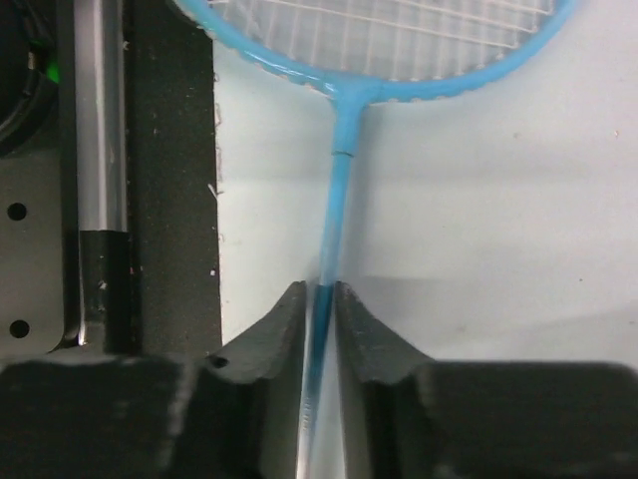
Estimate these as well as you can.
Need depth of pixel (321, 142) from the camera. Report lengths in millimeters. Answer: 160 mm.
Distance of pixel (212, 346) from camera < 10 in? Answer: Yes.
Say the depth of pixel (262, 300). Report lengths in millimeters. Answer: 155 mm.
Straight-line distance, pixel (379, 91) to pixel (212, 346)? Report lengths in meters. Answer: 0.120 m.
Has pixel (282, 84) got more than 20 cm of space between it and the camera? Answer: No.
